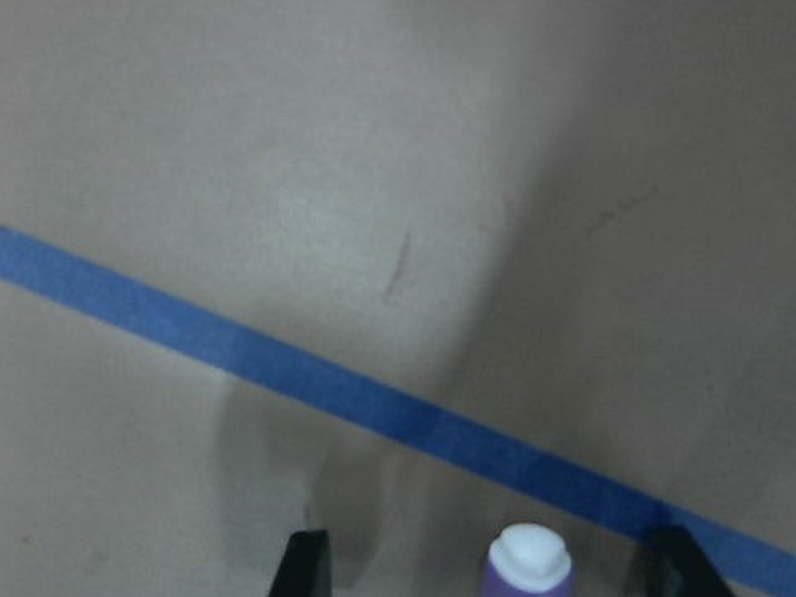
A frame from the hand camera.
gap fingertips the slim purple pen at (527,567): 21 mm
